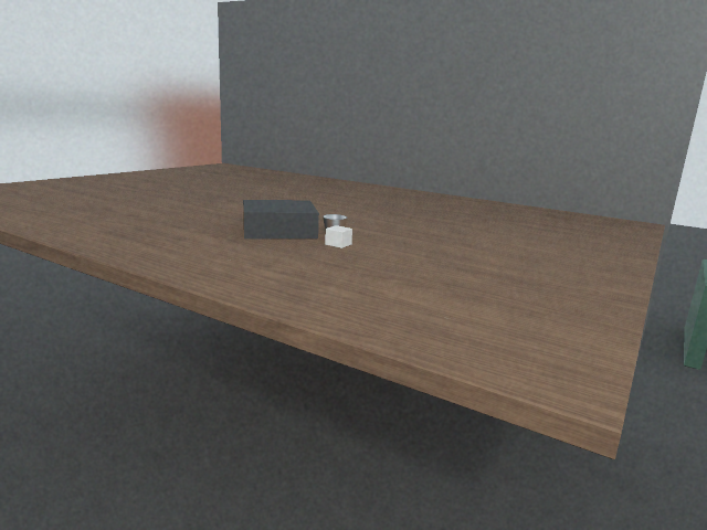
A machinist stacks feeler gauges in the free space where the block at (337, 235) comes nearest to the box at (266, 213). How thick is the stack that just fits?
~3.6 cm
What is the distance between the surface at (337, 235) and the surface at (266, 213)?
~14.2 cm
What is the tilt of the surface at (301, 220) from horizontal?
~90 deg
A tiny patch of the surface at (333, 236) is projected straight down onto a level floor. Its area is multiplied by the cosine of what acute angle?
~89 deg
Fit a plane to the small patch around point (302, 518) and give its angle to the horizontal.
~0 deg
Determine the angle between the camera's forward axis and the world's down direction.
~73 deg
